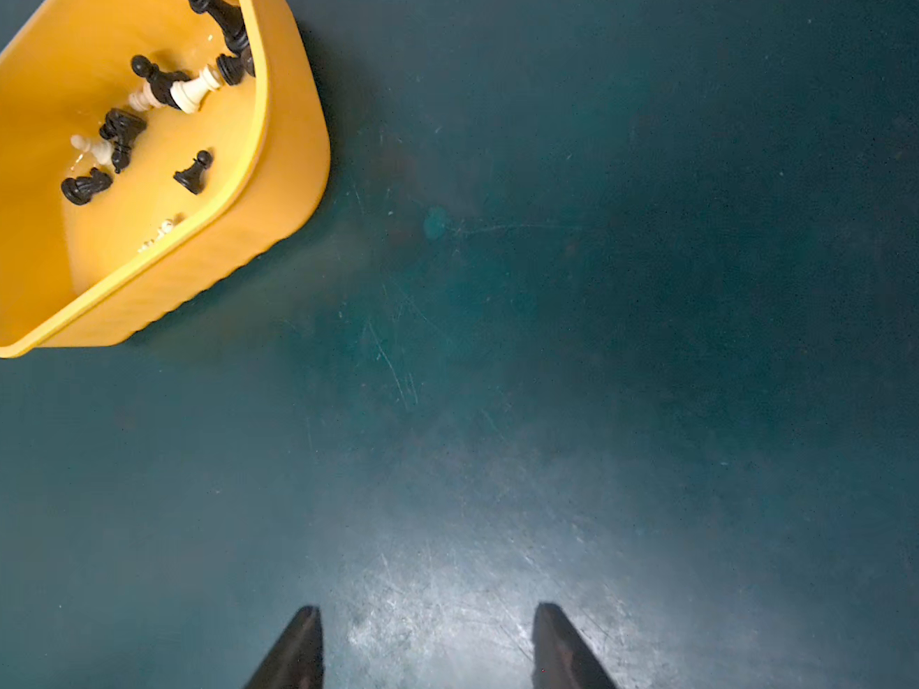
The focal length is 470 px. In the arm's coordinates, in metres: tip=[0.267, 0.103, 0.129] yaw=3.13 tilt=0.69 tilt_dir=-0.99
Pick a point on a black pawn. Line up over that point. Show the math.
Black pawn: at (80, 187)
Going straight down, the gripper lands at: (534, 519)
Error right in the picture ≈ -0.305 m
Error up in the picture ≈ 0.188 m
Picture right, in the arm's axes = (cos(yaw), sin(yaw)) = (cos(3.13), sin(3.13)) = (-1.000, 0.012)
Picture up, in the arm's axes = (-sin(yaw), cos(yaw)) = (-0.012, -1.000)
Move = error right × picture right + error up × picture up = -0.305 × (-1.000, 0.012) + 0.188 × (-0.012, -1.000) = (0.303, -0.192) m
Goal = tip + move = (0.267, 0.103) + (0.303, -0.192) = (0.570, -0.089) m
Length of the move = √(0.303² + (-0.192)²) = 0.359 m
Lined up to begin with (within 0.02 m)? 0.359 ≥ 0.02, so no
